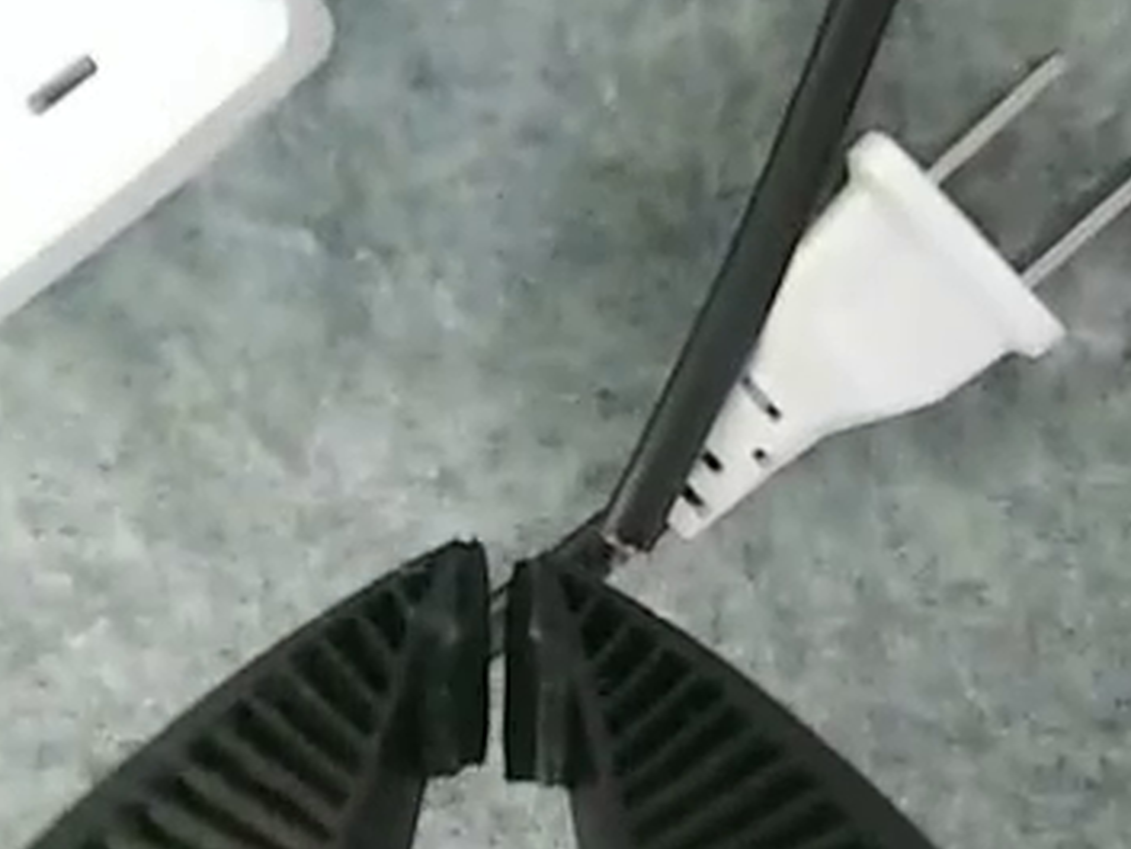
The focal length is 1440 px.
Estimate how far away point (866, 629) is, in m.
0.145
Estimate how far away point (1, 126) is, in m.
0.118
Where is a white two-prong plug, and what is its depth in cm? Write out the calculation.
Pixel: (885, 309)
Opposite edges: (834, 201), (938, 400)
Apparent size = √((938 - 834)² + (400 - 201)²) = 225 px
True size ≈ 2.0 cm
Depth = focal length × true size / apparent size = 1440 × 2.0 / 225 = 12.8 cm
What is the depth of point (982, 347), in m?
0.126
